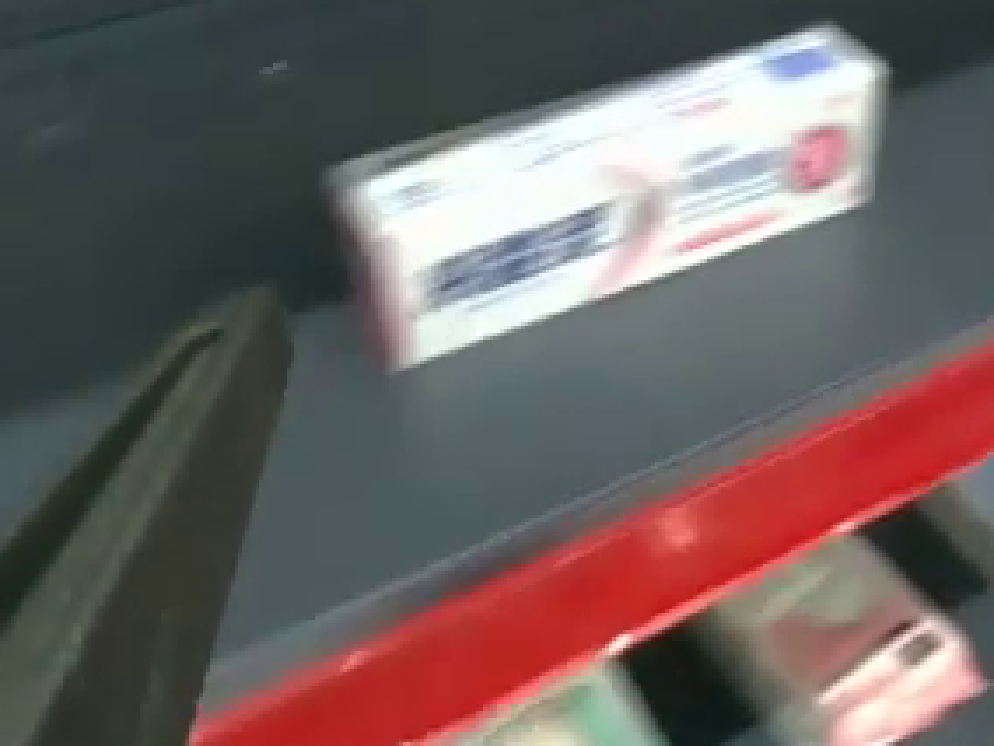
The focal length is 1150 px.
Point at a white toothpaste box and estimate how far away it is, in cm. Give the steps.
Position in the image: (561, 201)
Endpoints: (359, 269), (881, 108)
Span in the image = √((881 - 359)² + (269 - 108)²) = 546 px
True span ≈ 19.2 cm
Distance from the camera = focal length × true span / span in the image = 1150 × 19.2 / 546 = 40.4 cm
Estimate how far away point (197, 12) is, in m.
0.50
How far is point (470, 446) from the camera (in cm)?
36.5
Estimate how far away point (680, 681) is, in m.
0.78
